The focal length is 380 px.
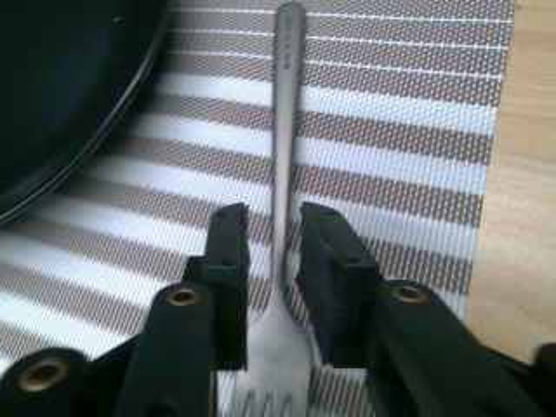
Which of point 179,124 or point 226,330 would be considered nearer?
point 226,330

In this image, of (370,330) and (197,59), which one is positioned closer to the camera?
(370,330)

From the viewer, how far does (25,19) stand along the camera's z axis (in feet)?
0.609

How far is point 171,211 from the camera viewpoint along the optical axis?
0.480 feet

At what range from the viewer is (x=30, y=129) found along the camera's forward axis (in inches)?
6.37

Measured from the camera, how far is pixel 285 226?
5.03 inches

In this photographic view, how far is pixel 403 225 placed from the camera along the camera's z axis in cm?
13.1

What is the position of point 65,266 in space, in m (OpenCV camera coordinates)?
(-0.087, 0.024, 0.146)

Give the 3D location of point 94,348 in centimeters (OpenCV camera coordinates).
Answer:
(-6.8, 5.2, 13.3)

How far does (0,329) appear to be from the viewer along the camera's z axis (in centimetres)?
14.1

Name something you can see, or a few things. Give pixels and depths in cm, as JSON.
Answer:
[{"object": "steel fork", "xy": [287, 157], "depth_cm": 14.1}]

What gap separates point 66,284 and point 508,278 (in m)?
0.156

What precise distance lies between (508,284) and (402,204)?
3.9cm

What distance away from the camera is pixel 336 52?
15.8 centimetres

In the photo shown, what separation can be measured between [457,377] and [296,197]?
94mm

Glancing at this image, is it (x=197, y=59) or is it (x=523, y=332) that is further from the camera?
(x=197, y=59)

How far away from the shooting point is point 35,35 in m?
0.181
